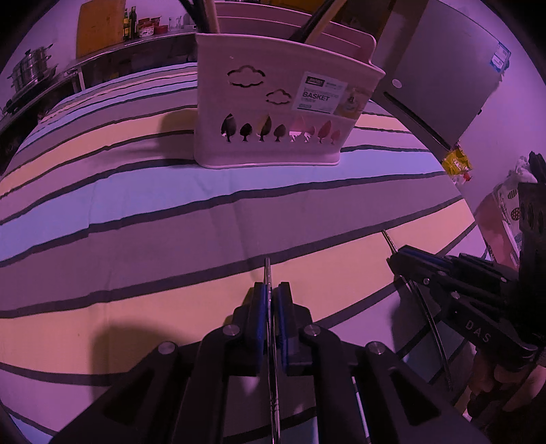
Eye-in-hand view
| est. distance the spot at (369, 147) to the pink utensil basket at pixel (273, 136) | 15.0 centimeters |
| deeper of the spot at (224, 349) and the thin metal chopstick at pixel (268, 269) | the thin metal chopstick at pixel (268, 269) |
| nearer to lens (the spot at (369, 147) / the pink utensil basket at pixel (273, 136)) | the pink utensil basket at pixel (273, 136) |
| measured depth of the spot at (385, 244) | 16.1 centimeters |
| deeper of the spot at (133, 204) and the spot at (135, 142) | the spot at (135, 142) |
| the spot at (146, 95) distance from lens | 21.2 centimeters |
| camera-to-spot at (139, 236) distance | 12.2 centimeters |
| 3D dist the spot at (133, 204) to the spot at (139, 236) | 2.9 centimeters |
